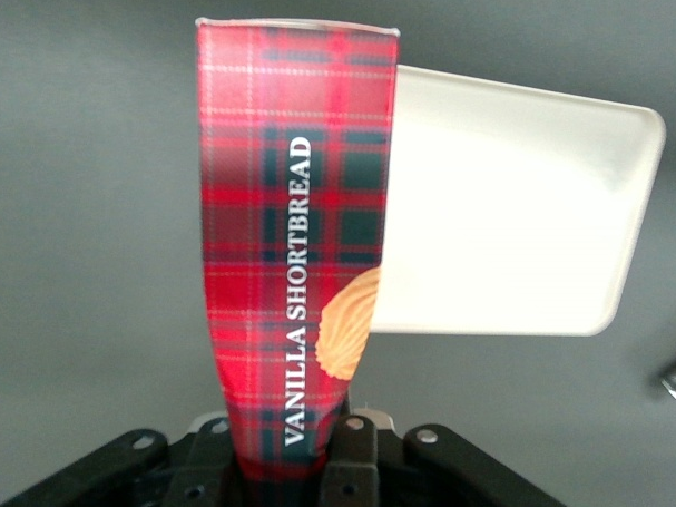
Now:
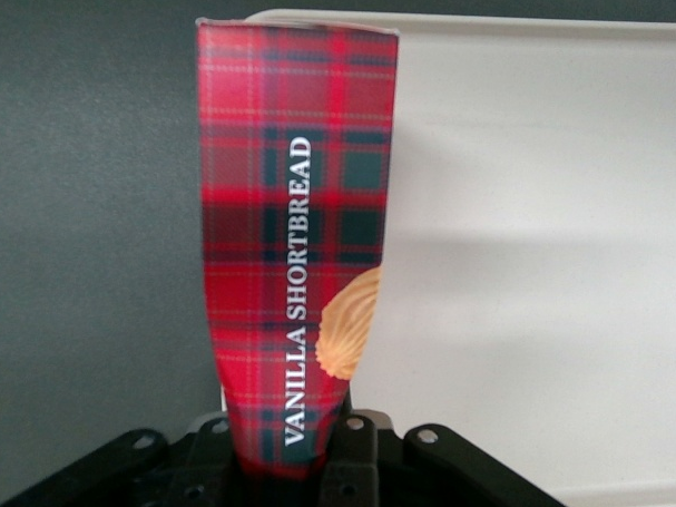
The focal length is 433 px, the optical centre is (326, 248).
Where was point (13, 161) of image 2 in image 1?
hidden
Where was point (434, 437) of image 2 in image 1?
on the gripper
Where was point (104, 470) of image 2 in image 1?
on the gripper
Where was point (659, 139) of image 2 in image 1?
[540, 148]
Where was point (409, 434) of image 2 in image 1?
on the gripper
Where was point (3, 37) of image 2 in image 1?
hidden
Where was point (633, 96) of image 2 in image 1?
[531, 124]
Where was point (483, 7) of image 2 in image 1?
[465, 69]
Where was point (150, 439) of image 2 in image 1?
on the gripper
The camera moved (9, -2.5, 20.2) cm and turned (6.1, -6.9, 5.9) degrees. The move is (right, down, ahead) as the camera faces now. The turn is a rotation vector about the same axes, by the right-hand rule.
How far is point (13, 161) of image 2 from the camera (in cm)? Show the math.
Same point in image 1: hidden, so can't triangulate
Depth by eye ≈ 20.2 cm
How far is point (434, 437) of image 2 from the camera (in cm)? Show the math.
Same point in image 1: it moves with the camera, so can't triangulate
Depth by eye ≈ 10.7 cm
